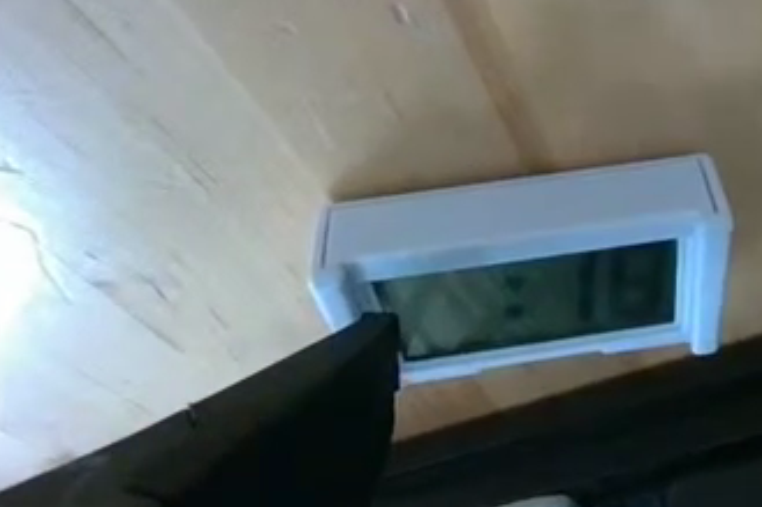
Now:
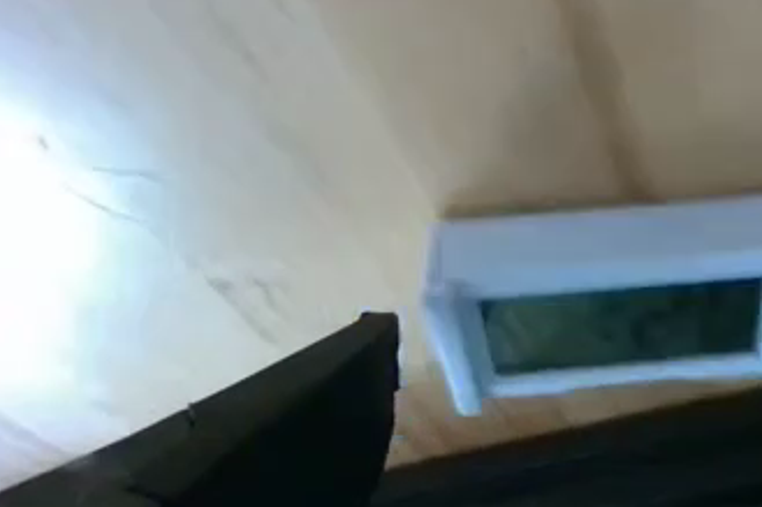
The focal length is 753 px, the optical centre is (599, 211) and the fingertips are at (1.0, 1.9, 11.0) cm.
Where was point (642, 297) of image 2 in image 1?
[544, 269]
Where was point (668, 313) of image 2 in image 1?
[574, 284]
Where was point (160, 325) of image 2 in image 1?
[45, 332]
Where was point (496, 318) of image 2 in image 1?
[393, 300]
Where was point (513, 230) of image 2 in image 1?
[407, 208]
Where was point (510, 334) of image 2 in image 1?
[412, 316]
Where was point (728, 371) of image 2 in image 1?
[647, 342]
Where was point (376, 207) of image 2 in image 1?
[262, 194]
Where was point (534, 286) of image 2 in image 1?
[433, 265]
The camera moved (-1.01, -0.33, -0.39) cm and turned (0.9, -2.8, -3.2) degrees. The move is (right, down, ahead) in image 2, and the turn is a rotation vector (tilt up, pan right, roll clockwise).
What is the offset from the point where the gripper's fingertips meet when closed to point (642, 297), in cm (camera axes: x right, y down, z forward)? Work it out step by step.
In image 1: (544, 269)
Lens distortion: small
Without the rotation = (544, 269) rotated by (-0.9, 2.8, 3.2) degrees = (577, 279)
Shift in x = 577 - 642 = -65 px
Pixels from centre = 577 - 599 = -22 px
Depth = (focal length * move right - pixels from centre * move ahead) / shift = (753 * (-1.01) - (-22) * (-0.39)) / (-65) = (-760.53 - 8.58) / (-65) = -769.11 / (-65) = 11.8 cm
Right of the camera = (x - centre x) * depth / focal length = (642 - 599) * 11.8 / 753 = 0.7 cm
Down from the camera = (y - centre y) * depth / focal length = (297 - 211) * 11.8 / 753 = 1.3 cm
From the fingertips = (right, down, depth) - fingertips = (0.7, 1.3, 11.8) - (1.0, 1.9, 11.0) = (-0.3, -0.6, 0.8) cm
If I closed now, would that point be between the fingertips? maybe
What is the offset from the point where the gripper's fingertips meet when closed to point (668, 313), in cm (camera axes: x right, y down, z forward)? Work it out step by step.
In image 1: (574, 284)
Lens distortion: small
Without the rotation = (574, 284) rotated by (-0.9, 2.8, 3.2) degrees = (606, 295)
Shift in x = 606 - 668 = -62 px
Pixels from centre = 606 - 599 = 7 px
Depth = (focal length * move right - pixels from centre * move ahead) / shift = (753 * (-1.01) - 7 * (-0.39)) / (-62) = (-760.53 - (-2.73)) / (-62) = -757.8 / (-62) = 12.2 cm
Right of the camera = (x - centre x) * depth / focal length = (668 - 599) * 12.2 / 753 = 1.1 cm
Down from the camera = (y - centre y) * depth / focal length = (313 - 211) * 12.2 / 753 = 1.7 cm
From the fingertips = (right, down, depth) - fingertips = (1.1, 1.7, 12.2) - (1.0, 1.9, 11.0) = (0.1, -0.2, 1.2) cm
If I closed now, would that point be between the fingertips? maybe
